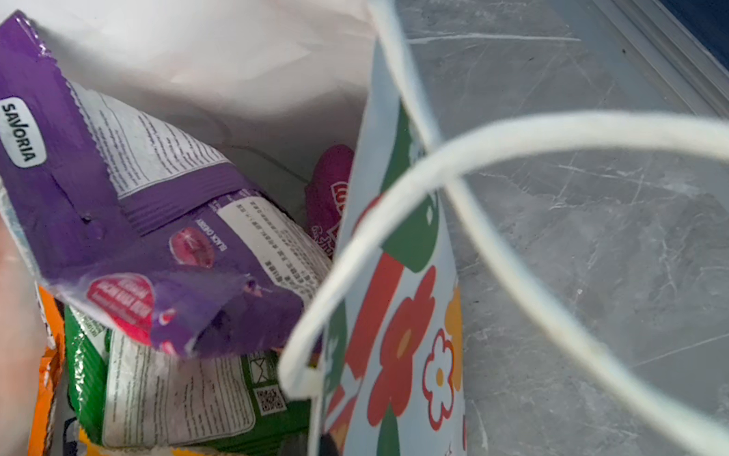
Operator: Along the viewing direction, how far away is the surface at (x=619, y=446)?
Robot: Maybe 29.2 cm.
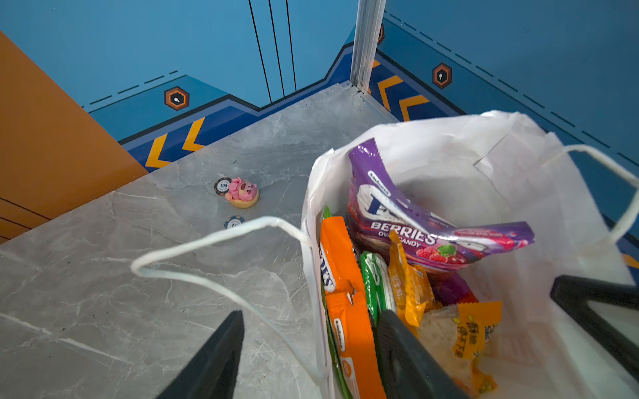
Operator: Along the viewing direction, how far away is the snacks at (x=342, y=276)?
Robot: Maybe 16.4 cm.
